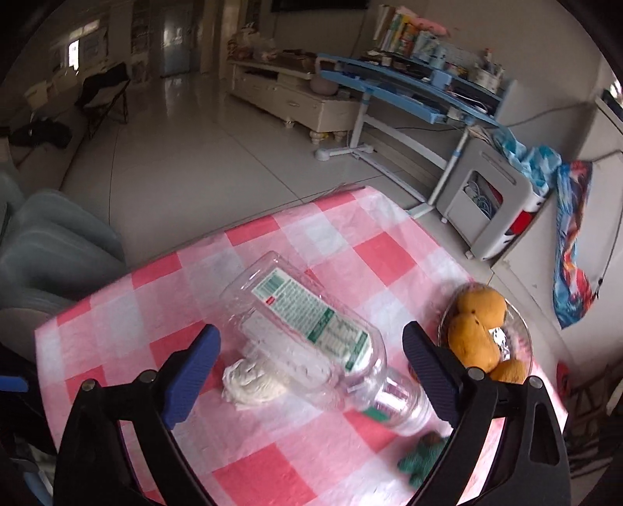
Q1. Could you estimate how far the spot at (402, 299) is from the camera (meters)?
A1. roughly 0.220 meters

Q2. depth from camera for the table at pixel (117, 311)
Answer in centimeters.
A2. roughly 15.9 centimeters

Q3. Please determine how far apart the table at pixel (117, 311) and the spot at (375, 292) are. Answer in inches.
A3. roughly 9.6 inches

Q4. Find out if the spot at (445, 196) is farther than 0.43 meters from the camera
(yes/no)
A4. yes

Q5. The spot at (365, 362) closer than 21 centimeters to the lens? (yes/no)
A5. yes

